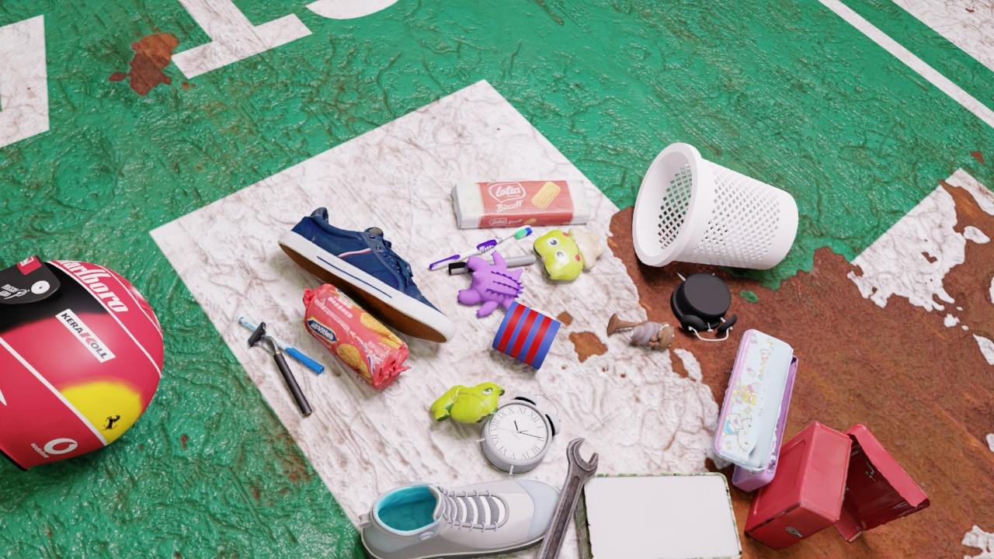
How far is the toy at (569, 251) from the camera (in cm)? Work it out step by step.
Edges: (543, 266), (598, 237)
Physical size ≈ 9.8 cm
Apparent size = √((598 − 543)² + (266 − 237)²) = 62 px
Focal length ≈ 710 px
Depth = focal length × physical size ÷ apparent size = 710 × 9.8 ÷ 62 = 112.2 cm
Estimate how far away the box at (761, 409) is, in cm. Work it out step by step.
Edges: (771, 336), (738, 488)
Physical size ≈ 22.0 cm
Apparent size = √((771 − 738)² + (488 − 336)²) = 156 px
Depth = focal length × physical size ÷ apparent size = 710 × 22.0 ÷ 156 = 100.1 cm
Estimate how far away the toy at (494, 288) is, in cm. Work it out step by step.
Edges: (491, 253), (491, 313)
Physical size ≈ 8.9 cm
Apparent size = 313 − 253 = 60 px
Depth = focal length × physical size ÷ apparent size = 710 × 8.9 ÷ 60 = 105.3 cm
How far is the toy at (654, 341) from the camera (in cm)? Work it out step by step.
Edges: (607, 326), (673, 337)
Physical size ≈ 10.2 cm
Apparent size = √((673 − 607)² + (337 − 326)²) = 67 px
Depth = focal length × physical size ÷ apparent size = 710 × 10.2 ÷ 67 = 108.1 cm
